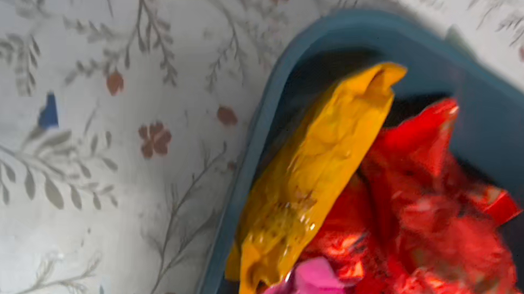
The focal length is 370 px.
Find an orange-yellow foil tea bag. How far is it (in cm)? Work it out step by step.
Pixel: (296, 191)
Edges: (239, 281), (375, 65)
Apparent size = sqrt((375 - 239)^2 + (281 - 65)^2) = 255 px
Physical size ≈ 10.0 cm
Distance from the camera = focal length * physical size / apparent size = 370 * 10.0 / 255 = 14.5 cm
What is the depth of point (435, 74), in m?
0.171
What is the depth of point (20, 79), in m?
0.166
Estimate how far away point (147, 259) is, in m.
0.181
